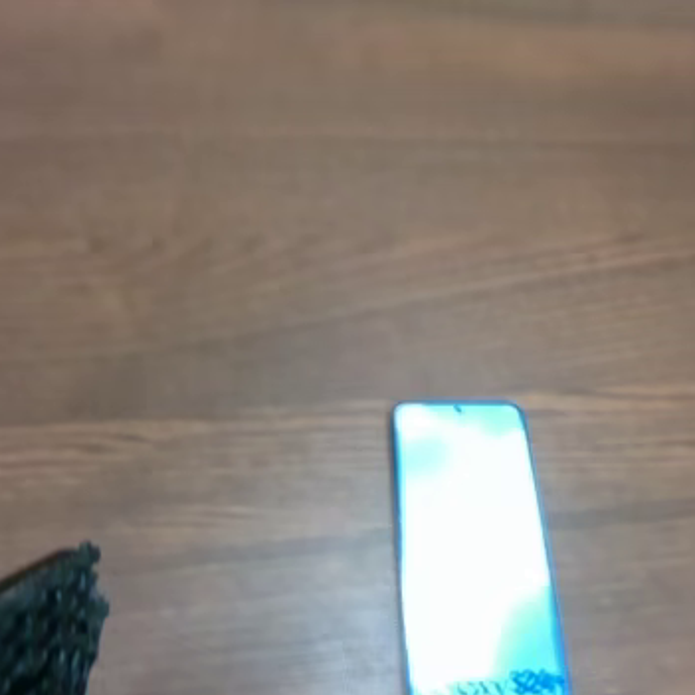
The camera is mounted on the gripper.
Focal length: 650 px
In the direction the gripper is pointing, how far off is the phone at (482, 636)? No need to be exact. Write numbers in words. -> Fifteen centimetres.
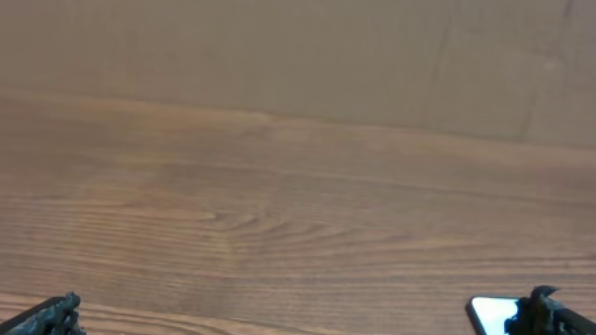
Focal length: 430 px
In the direction the gripper is pointing, how far off is the phone? No need to be exact. Write numbers in words. -> Seventeen centimetres.
